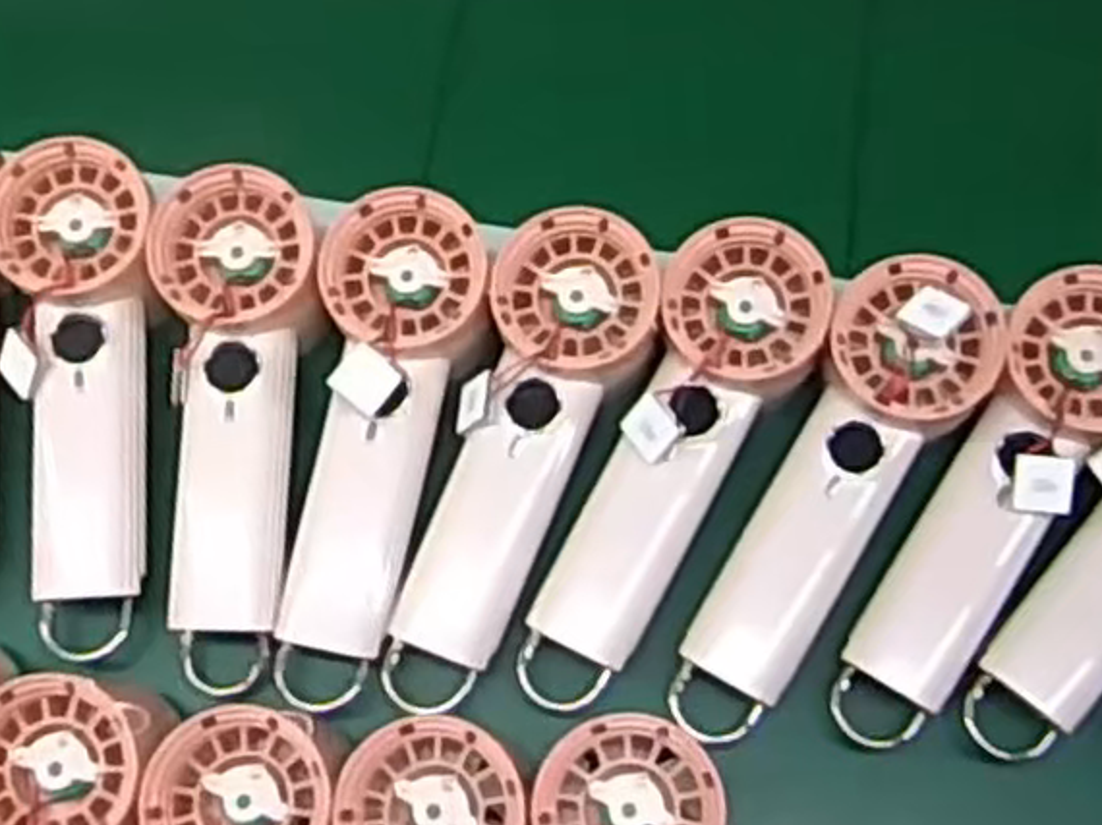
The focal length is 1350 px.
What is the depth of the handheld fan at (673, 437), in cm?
50.3
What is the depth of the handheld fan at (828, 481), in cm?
50.3
